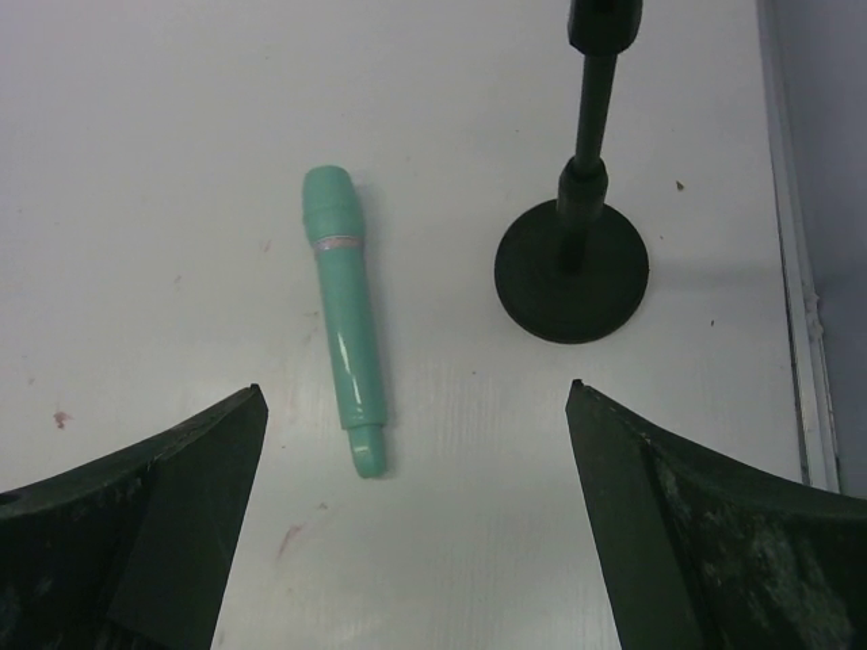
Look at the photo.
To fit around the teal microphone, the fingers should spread 34 mm.
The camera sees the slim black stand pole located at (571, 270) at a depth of 377 mm.
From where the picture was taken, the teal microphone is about 397 mm away.
